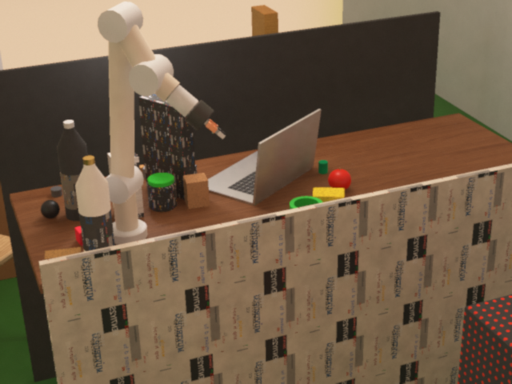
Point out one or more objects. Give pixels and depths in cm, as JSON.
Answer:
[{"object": "bottle", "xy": [70, 166], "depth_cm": 261.1}]

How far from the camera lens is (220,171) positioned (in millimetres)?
2997

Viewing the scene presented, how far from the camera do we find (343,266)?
7.983ft

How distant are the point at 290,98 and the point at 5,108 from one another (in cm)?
106.2

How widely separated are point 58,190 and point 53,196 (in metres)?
0.028

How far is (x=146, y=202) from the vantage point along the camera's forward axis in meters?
2.800

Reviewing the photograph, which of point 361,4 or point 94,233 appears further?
point 361,4

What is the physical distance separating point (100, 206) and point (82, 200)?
0.050 metres

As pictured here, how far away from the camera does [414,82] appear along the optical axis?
3.537 meters

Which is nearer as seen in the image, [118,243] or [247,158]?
[118,243]

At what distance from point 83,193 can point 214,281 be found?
428 mm

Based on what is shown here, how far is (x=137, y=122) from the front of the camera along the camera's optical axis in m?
3.158

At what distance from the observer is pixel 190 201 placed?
2.736 metres

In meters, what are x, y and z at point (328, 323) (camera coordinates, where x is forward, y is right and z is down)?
(2.496, 0.207, 0.376)

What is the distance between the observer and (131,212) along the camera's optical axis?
2.529 meters

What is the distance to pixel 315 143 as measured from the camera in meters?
2.950

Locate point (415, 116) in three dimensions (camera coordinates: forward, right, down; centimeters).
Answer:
(360.7, 65.9, -31.2)

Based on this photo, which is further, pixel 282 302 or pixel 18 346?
pixel 18 346
